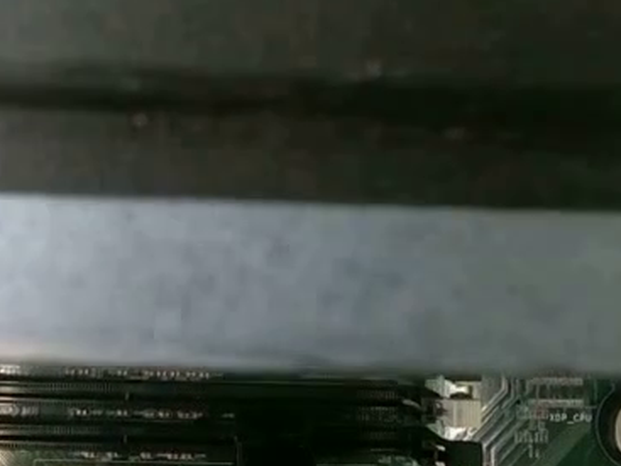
The distance from the camera to the spot at pixel column 550, row 393 comes out to one hundred eighty-four millimetres.
The segment joining the spot at pixel column 376, row 417 and the spot at pixel column 530, row 463 has a length of forty-four millimetres.
The spot at pixel column 5, row 424 is at a depth of one hundred sixty-two millimetres.
The estimated distance from the spot at pixel column 359, row 429 to the spot at pixel column 5, row 424 is eighty-seven millimetres.
The camera sees the spot at pixel column 530, row 463 at a depth of one hundred eighty-four millimetres.
Going straight from the spot at pixel column 550, row 393 to the spot at pixel column 571, row 400 covers seven millimetres.
The camera sees the spot at pixel column 376, row 417 at a depth of one hundred seventy-one millimetres.
